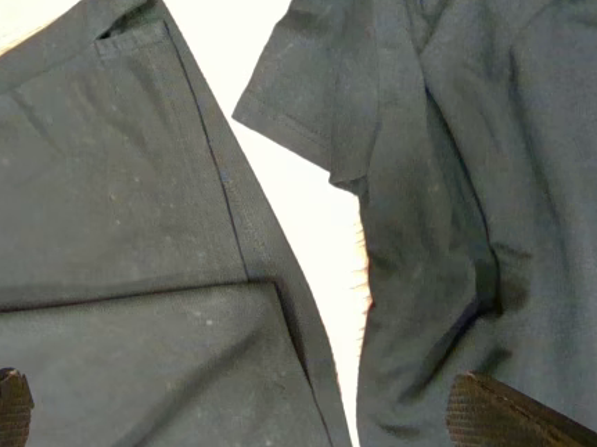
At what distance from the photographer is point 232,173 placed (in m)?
0.267

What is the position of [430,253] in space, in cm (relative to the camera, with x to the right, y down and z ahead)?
(7.0, 1.7, 25.3)

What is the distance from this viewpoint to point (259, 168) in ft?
0.870

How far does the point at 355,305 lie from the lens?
273mm

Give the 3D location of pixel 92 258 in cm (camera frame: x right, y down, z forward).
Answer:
(-13.8, 2.3, 28.5)

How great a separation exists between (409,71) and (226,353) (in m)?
0.195

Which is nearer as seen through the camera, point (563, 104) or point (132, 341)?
point (563, 104)

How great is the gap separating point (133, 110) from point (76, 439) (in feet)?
0.781

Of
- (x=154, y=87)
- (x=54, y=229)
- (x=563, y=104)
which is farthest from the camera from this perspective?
(x=54, y=229)

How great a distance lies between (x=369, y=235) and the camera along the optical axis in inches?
10.29

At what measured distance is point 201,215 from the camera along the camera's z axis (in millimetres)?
273

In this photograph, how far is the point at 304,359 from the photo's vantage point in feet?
0.922

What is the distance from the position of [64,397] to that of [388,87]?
29.5 centimetres

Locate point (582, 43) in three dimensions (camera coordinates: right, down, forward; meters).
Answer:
(0.136, -0.087, 0.238)

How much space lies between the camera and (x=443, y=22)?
9.17 inches

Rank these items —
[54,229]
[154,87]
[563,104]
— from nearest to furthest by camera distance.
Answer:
[563,104], [154,87], [54,229]

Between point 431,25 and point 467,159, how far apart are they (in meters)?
0.070

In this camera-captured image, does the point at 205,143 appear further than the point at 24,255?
No

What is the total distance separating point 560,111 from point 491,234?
0.227 feet

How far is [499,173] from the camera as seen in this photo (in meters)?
0.243

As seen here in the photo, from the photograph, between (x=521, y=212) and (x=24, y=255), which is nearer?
(x=521, y=212)

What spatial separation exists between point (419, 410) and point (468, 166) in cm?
14.1

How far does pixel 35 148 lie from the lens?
0.908 ft
